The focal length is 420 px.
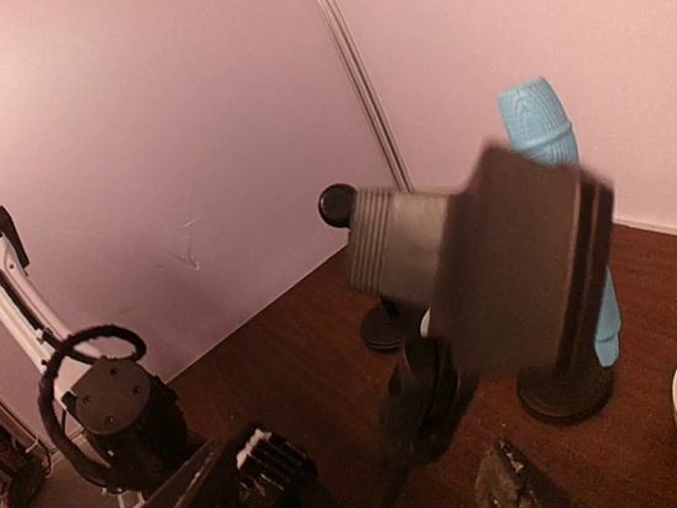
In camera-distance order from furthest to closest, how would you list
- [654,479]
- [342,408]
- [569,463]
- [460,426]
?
[342,408] → [460,426] → [569,463] → [654,479]

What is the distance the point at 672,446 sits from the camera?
272 mm

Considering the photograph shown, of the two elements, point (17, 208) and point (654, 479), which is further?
point (17, 208)

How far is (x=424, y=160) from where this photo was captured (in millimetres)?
903

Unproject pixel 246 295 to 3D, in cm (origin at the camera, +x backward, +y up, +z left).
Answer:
(-84.2, -8.6, 18.9)

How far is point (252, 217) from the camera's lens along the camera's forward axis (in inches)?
32.28

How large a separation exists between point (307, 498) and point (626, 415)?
0.320 m

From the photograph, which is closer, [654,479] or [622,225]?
[654,479]

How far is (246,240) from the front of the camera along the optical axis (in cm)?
82.1

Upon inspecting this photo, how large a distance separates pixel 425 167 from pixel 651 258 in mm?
544

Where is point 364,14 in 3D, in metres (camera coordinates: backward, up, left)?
(-0.767, 0.500, -0.051)

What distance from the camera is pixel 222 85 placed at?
2.398 ft

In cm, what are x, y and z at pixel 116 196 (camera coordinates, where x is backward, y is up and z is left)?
(-66.7, 9.9, 39.6)

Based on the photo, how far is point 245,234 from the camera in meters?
0.816

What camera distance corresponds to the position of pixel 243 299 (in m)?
0.837

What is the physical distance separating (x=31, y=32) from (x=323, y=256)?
0.757m

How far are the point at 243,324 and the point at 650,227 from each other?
739mm

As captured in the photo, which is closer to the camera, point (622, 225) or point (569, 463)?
point (569, 463)

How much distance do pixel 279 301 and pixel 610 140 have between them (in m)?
0.649

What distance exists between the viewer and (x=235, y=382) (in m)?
0.641

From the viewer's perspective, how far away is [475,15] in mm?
578

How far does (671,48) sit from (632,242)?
28.6 cm

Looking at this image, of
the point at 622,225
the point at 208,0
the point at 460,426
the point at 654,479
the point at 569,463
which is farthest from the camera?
the point at 208,0
